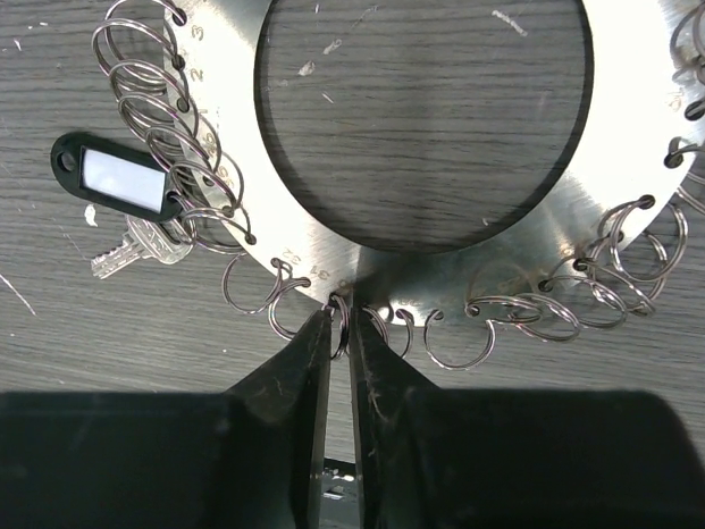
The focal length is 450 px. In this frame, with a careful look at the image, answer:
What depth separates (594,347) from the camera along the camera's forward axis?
5.66 inches

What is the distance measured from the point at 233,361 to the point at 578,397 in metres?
0.17

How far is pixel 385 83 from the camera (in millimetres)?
118

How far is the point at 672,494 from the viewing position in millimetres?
30

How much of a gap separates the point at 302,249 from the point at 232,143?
0.128 feet

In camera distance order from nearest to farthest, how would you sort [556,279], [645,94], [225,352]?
1. [645,94]
2. [556,279]
3. [225,352]

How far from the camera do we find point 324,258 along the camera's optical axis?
146 mm

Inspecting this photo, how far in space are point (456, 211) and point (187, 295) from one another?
10.6 centimetres

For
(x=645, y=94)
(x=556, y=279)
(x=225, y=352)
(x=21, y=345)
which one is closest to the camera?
(x=645, y=94)

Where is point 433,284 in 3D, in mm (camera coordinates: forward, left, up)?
(142, -26, -6)

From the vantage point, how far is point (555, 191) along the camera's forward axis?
0.392 feet

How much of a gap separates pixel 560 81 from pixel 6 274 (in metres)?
0.22

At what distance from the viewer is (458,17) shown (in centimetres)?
10.7

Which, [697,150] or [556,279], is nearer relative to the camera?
[697,150]

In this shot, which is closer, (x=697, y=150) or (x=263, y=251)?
(x=697, y=150)

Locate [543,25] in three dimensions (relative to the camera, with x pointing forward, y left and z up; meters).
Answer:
(0.104, -0.045, 0.056)

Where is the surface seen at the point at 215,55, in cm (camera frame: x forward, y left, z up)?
(12.1, 3.8, 5.7)

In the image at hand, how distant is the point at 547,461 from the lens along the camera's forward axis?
3.2cm

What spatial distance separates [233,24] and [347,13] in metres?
0.03

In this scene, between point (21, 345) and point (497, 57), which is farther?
point (21, 345)

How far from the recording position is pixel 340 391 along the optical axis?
0.18 m

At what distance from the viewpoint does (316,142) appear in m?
0.13

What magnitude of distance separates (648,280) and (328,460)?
150 millimetres
